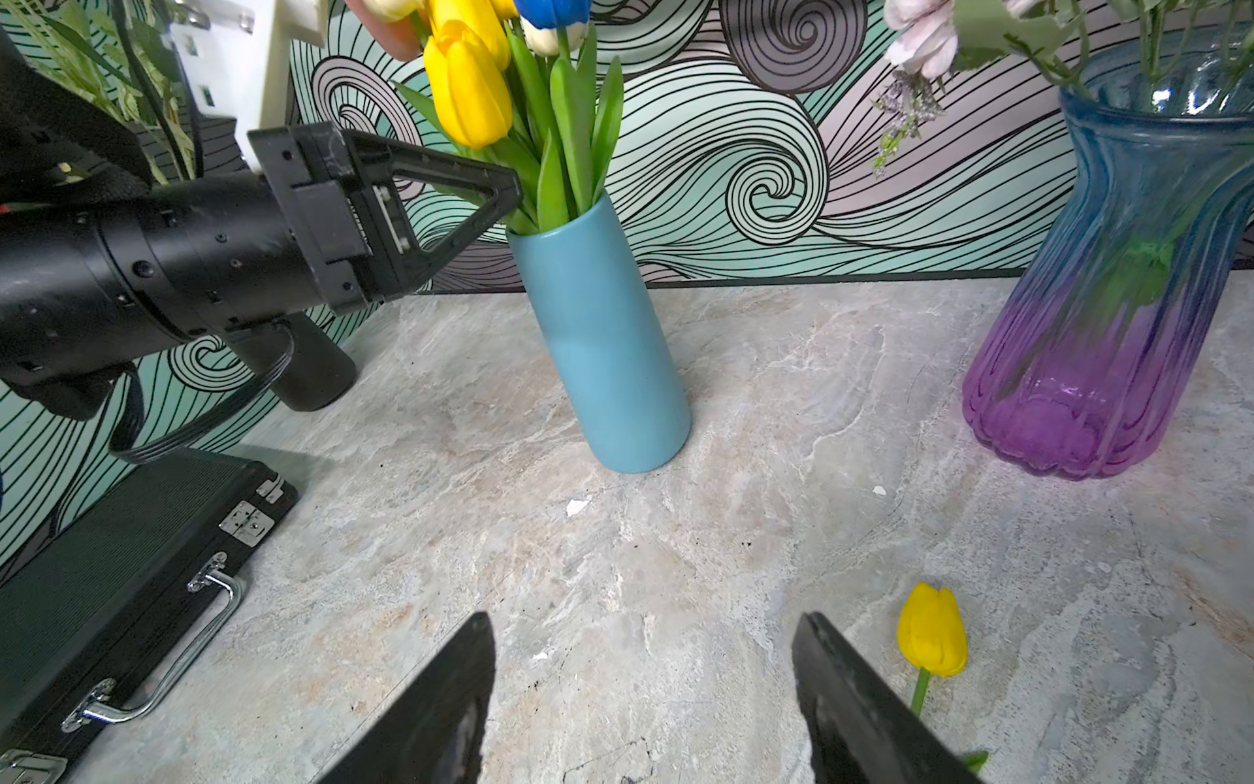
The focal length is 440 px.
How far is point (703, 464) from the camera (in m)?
0.397
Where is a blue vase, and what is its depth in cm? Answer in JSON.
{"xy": [577, 262], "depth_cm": 27.3}
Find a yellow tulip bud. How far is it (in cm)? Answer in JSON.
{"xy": [929, 630], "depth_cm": 25.3}
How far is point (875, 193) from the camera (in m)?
0.479
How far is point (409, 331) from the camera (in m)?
0.713
